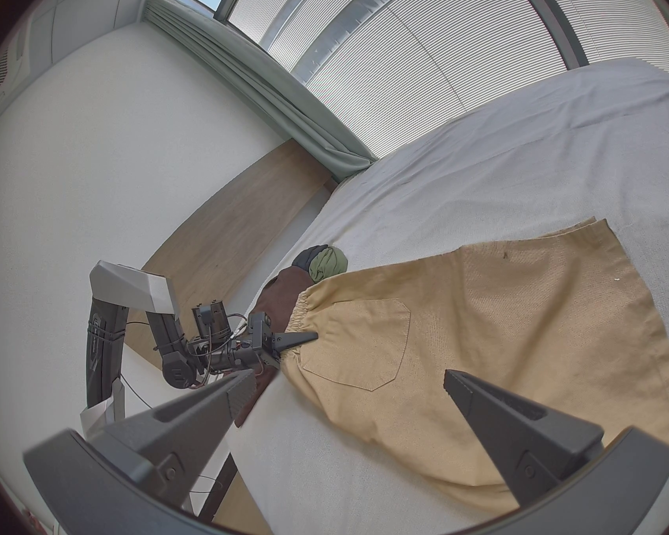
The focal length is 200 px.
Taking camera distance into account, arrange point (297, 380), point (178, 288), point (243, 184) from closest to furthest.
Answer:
point (297, 380) < point (178, 288) < point (243, 184)

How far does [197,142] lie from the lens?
93.3 cm

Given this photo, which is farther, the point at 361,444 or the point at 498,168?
the point at 498,168

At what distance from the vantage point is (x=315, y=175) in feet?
4.352

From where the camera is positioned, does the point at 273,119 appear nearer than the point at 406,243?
No

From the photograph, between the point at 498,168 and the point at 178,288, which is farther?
the point at 178,288

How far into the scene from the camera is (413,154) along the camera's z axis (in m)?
0.767

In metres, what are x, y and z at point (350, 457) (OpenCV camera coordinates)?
(0.015, 0.216, 0.179)

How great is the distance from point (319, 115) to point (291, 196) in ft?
1.729

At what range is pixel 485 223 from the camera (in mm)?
261

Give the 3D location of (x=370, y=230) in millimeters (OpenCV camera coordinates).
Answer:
(97, -101, 543)

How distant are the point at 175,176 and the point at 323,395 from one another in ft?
3.888

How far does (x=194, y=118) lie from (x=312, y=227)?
101.6 centimetres

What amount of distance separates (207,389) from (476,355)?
19.6cm

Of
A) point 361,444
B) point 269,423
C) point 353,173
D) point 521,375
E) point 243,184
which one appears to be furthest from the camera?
point 353,173

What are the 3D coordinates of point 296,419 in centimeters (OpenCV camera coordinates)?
(-6.3, 23.9, 27.5)

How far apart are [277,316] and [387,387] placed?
354mm

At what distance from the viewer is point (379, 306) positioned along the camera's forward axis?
0.919ft

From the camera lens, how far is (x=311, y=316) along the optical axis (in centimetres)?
36.0

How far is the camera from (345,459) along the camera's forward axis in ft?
0.592

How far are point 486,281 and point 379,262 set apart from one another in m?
0.242

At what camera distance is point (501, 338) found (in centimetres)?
13.6

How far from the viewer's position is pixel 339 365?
25.7 cm
